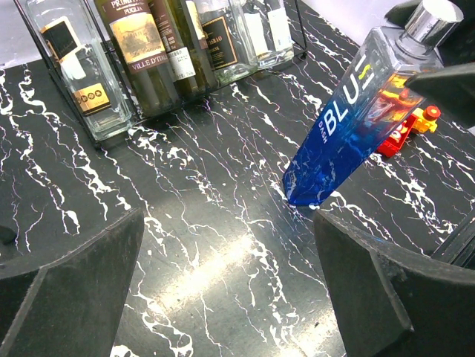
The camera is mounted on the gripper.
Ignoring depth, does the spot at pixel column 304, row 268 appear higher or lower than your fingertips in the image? In the image, the spot at pixel column 304, row 268 appears lower than the fingertips.
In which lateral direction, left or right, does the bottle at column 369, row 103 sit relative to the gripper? I'm going with right.
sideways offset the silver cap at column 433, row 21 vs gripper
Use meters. Something like 0.158 meters right.
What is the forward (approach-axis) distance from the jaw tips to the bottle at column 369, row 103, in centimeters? 15.4 centimeters more.
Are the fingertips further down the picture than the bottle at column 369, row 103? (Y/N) Y.
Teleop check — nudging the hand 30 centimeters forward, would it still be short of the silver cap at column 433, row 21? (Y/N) N
